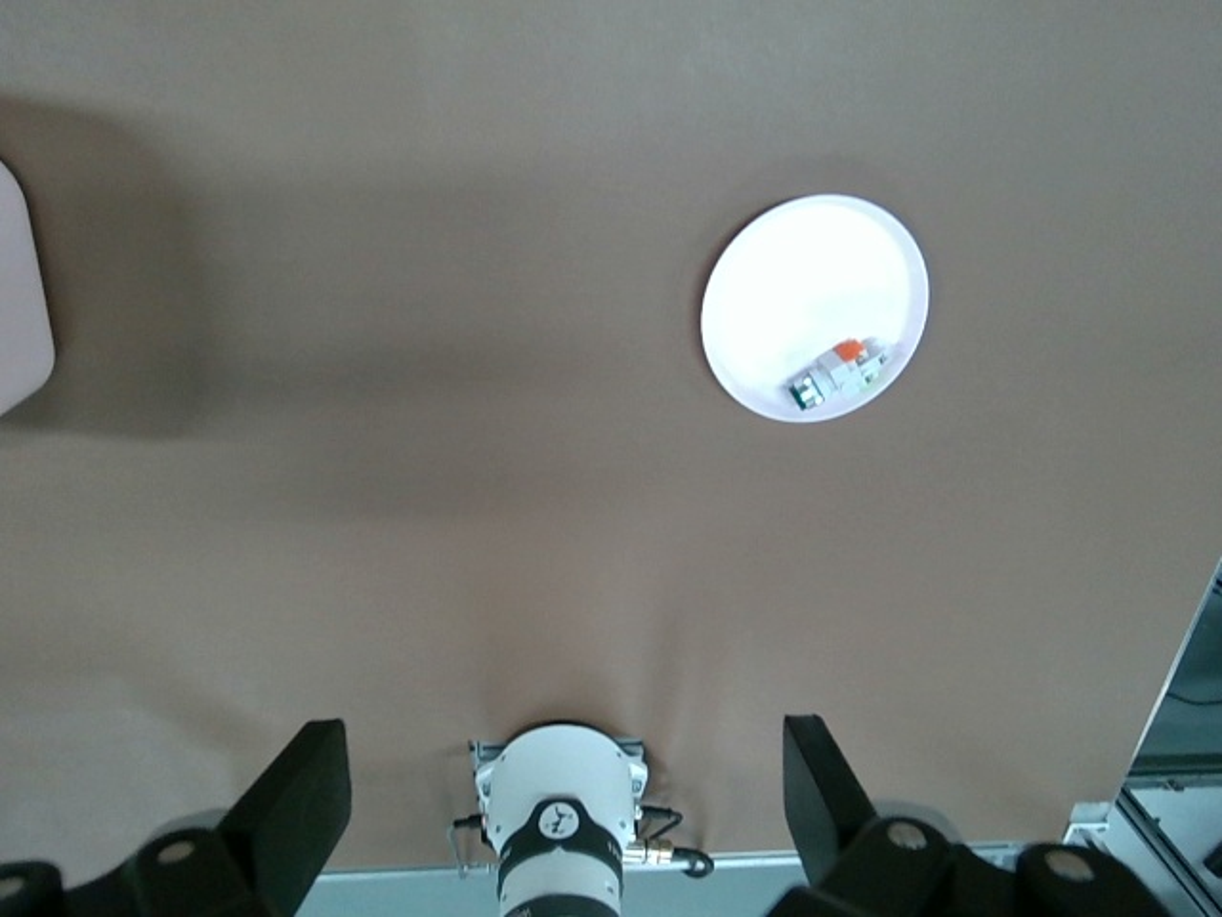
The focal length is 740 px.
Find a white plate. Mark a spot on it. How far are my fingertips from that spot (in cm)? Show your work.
Where the fingertips would meet: pixel (566, 730), depth ≈ 16.4 cm
White plate: pixel (821, 272), depth ≈ 59.0 cm
Ahead = object depth - fingertip depth = 59.0 - 16.4 = 42.6 cm
Right of the fingertips ≈ 17.6 cm
Down from the fingertips ≈ -21.1 cm
Total distance = sqrt(ahead^2 + right^2 + down^2) = sqrt(42.6^2 + 17.6^2 + (-21.1)^2) = 50.7 cm
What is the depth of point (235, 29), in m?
0.500
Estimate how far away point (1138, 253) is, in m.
0.601
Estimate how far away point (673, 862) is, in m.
0.827
